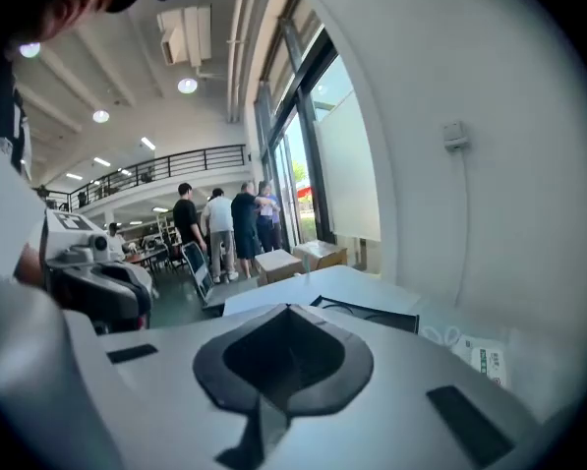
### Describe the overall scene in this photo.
The photo shows a bright indoor space with white walls, a high ceiling and an upper level behind a dark railing. Several people stand near tall windows, with cardboard boxes and an open laptop closer to the camera. A grey surface with a dark, angular piece fills the foreground, and part of a person is visible at the left edge.

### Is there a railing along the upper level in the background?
Yes, a dark railing runs along the upper level.

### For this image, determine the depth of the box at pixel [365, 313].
1.0ft.

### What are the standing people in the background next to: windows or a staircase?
Windows

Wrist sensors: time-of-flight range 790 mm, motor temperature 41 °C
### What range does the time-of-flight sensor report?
It reports 790 mm.

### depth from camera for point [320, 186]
5.1ft.

